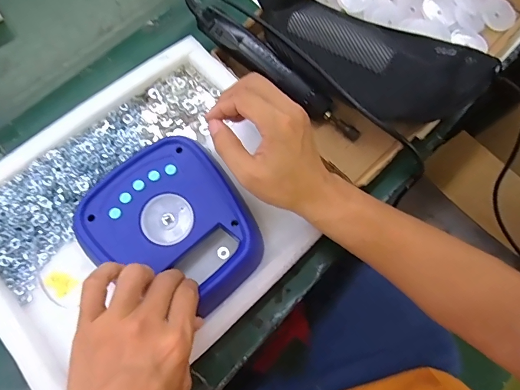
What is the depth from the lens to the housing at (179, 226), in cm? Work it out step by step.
Edges: (112, 170), (227, 298)
Physical size parallel to the image plane ≈ 17.8 cm
Apparent size = √((227 − 112)² + (298 − 170)²) = 172 px
Focal length ≈ 380 px
Distance = focal length × physical size / apparent size = 380 × 17.8 / 172 = 39.3 cm
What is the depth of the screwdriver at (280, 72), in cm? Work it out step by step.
Edges: (201, 12), (358, 137)
Physical size parallel to the image plane ≈ 25.4 cm
Apparent size = √((358 − 201)² + (137 − 12)²) = 201 px
Distance = focal length × physical size / apparent size = 380 × 25.4 / 201 = 48.0 cm
